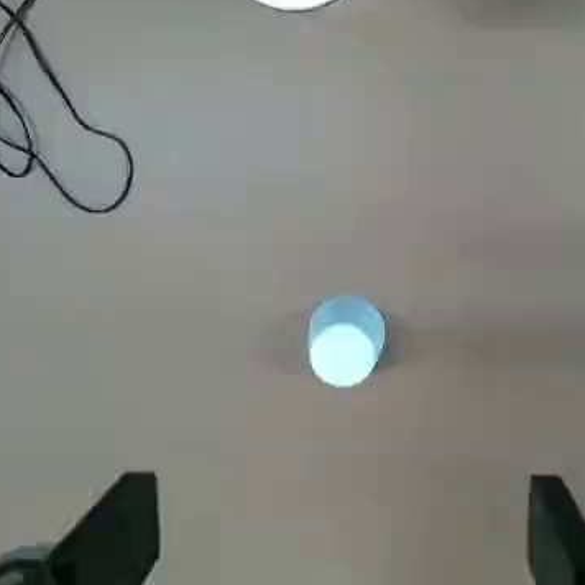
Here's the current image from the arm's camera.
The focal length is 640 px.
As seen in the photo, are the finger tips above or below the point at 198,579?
In the photo, the finger tips are above the point at 198,579.
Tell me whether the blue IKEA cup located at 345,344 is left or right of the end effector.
Left, as far as I can tell.
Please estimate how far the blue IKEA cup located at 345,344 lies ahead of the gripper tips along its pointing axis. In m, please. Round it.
I'd say 0.39 metres.
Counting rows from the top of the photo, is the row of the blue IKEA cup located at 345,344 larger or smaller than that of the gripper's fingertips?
The row number is smaller for the blue IKEA cup located at 345,344.
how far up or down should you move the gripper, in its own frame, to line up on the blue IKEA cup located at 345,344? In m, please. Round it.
Go 0.06 metres down.
